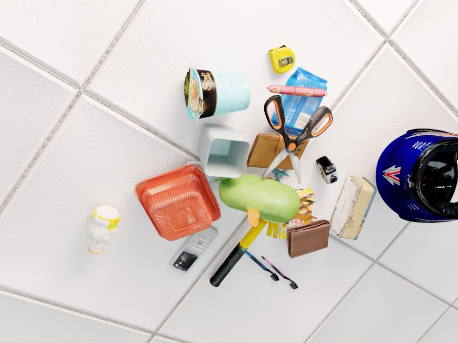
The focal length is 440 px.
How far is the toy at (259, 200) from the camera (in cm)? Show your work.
Edges: (219, 198), (299, 198)
Real size ≈ 18.8 cm
Size in pixels = 299 - 219 = 80 px
Depth = focal length * real size / size in pixels = 440 * 18.8 / 80 = 103.4 cm
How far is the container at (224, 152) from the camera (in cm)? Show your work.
Edges: (213, 124), (213, 181)
Real size ≈ 12.8 cm
Size in pixels = 181 - 124 = 57 px
Depth = focal length * real size / size in pixels = 440 * 12.8 / 57 = 98.8 cm
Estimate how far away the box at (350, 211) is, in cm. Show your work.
Edges: (364, 177), (341, 237)
Real size ≈ 17.9 cm
Size in pixels = sqrt((364 - 341)^2 + (237 - 177)^2) = 64 px
Depth = focal length * real size / size in pixels = 440 * 17.9 / 64 = 123.1 cm
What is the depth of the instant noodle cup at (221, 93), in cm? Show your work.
Edges: (184, 93), (250, 93)
Real size ≈ 14.1 cm
Size in pixels = 250 - 184 = 66 px
Depth = focal length * real size / size in pixels = 440 * 14.1 / 66 = 94.0 cm
